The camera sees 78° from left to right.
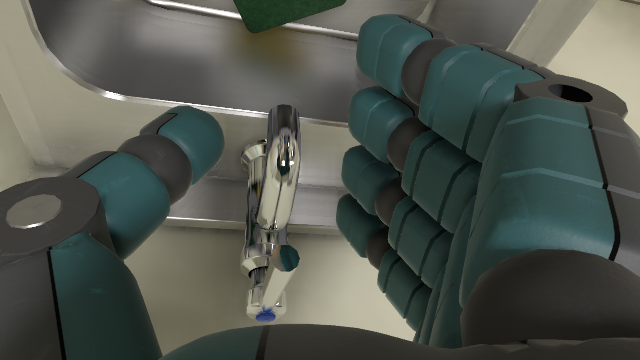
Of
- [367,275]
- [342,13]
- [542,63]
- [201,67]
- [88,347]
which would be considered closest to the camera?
[88,347]

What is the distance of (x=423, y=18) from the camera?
0.39 m

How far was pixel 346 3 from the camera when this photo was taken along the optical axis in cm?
37.8

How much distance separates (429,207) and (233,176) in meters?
0.27

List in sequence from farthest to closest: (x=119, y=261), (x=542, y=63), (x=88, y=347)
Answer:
(x=542, y=63), (x=119, y=261), (x=88, y=347)

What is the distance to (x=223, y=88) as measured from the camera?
32.6cm

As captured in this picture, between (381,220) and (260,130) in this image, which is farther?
(260,130)

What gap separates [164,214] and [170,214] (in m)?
0.22

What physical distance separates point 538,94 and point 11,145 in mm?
434

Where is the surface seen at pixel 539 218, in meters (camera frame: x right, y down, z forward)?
(0.031, 0.005, 0.056)

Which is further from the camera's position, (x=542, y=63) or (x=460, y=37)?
(x=460, y=37)

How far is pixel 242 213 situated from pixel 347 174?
0.20m

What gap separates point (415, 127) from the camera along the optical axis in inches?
5.46

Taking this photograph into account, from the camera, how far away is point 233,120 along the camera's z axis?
321 mm

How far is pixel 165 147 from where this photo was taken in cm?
14.0

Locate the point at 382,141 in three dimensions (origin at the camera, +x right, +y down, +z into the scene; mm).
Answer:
(23, -14, 148)

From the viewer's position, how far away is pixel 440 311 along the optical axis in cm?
8.8

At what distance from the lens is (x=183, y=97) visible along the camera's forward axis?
0.31 meters

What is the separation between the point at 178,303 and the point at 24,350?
246mm

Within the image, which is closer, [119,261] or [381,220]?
[119,261]

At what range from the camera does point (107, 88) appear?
29.5cm

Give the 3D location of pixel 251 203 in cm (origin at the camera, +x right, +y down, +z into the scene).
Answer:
(-5.4, 1.9, 31.0)

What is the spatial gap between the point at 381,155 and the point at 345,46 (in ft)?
0.90
